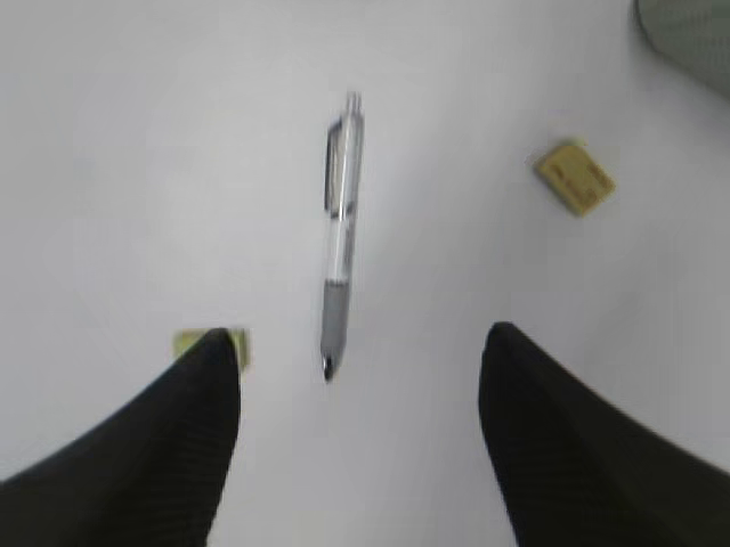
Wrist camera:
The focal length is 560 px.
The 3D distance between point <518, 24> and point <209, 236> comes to 174 mm.
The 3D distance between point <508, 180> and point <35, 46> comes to 225 mm.
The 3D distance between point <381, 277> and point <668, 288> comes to 142 mm.
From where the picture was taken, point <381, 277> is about 277 mm away.
